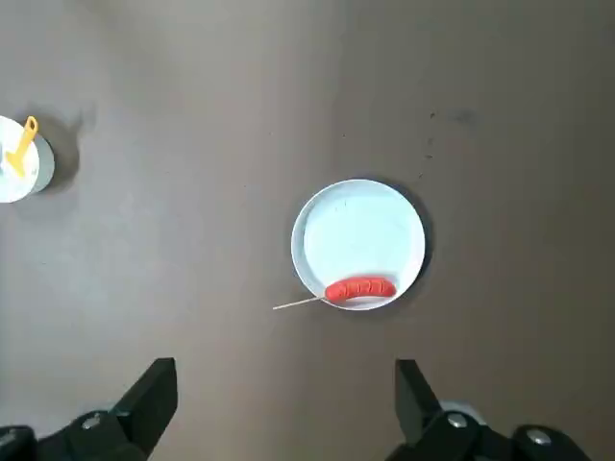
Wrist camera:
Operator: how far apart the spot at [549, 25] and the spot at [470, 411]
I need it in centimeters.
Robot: The distance is about 54.4 centimeters.
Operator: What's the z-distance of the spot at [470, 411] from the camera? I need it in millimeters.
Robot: The camera is 552 millimeters from the spot at [470, 411].
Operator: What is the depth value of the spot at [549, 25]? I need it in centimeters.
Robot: 47.4 centimeters or so.
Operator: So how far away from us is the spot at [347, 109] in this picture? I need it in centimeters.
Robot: Its depth is about 50.8 centimeters.
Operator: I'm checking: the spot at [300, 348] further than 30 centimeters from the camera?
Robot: yes
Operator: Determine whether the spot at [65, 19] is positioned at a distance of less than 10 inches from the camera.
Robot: no
